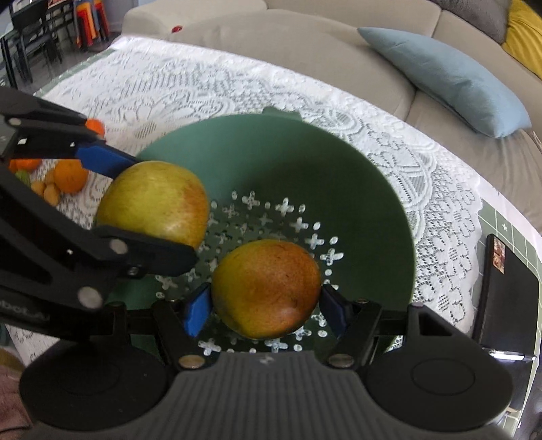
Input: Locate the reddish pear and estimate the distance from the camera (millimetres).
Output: 268,288, 115 mm
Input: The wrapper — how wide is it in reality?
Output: Wrapper not found.
